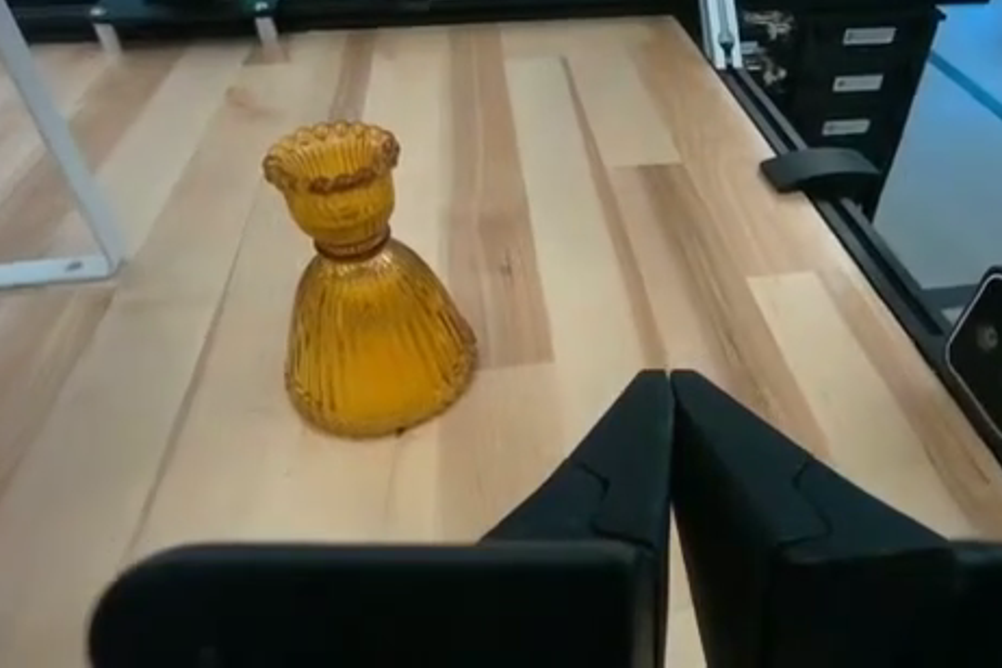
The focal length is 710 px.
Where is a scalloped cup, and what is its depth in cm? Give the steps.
Location: (356, 283)
Edges: (355, 122), (389, 435)
Span in pixels = √((389 − 355)² + (435 − 122)²) = 315 px
True span ≈ 11.2 cm
Depth = focal length × true span / span in pixels = 710 × 11.2 / 315 = 25.2 cm
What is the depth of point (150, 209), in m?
0.376
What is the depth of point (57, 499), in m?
0.237
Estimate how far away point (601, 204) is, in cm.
38.6
